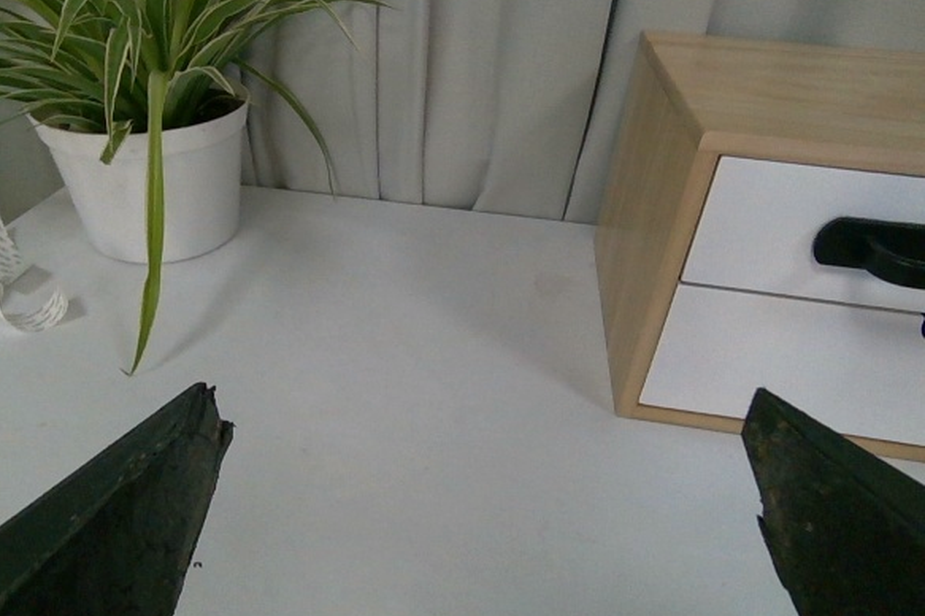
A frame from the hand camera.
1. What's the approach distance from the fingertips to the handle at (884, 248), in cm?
In the gripper's forward direction, the gap from the tips to the handle at (884, 248) measures 21.2 cm.
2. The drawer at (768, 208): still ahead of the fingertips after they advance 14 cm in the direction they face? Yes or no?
Yes.
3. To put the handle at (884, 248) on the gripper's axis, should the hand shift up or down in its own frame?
For pointing at the handle at (884, 248), the required vertical shift in the gripper's own frame is down.
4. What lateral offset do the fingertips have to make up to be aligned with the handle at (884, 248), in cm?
The sideways correction needed to align the end effector with the handle at (884, 248) is 23.2 cm right.
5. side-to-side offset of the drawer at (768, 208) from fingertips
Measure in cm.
The lateral move that lines the hand up with the drawer at (768, 208) is 18.3 cm right.
